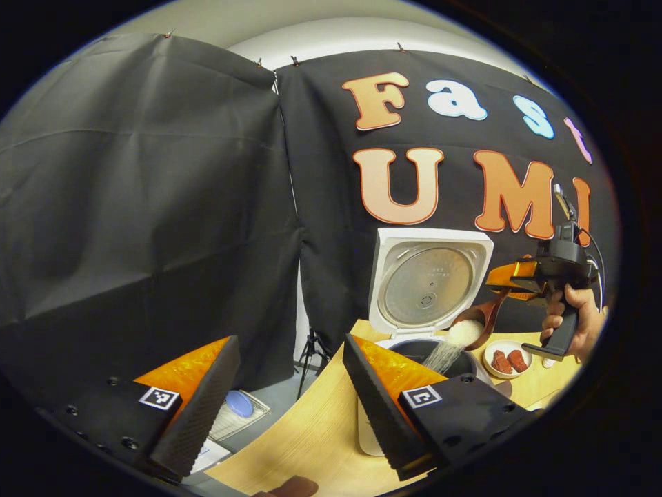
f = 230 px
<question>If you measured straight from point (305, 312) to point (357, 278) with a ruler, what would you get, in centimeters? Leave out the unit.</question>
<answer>37</answer>
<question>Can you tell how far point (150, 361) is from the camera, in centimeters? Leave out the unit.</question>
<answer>38</answer>
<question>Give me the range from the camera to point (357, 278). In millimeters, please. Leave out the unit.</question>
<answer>968</answer>
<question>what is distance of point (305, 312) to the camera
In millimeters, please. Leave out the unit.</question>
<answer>1115</answer>
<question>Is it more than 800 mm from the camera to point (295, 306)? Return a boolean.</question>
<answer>true</answer>
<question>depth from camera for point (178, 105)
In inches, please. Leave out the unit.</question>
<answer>16</answer>
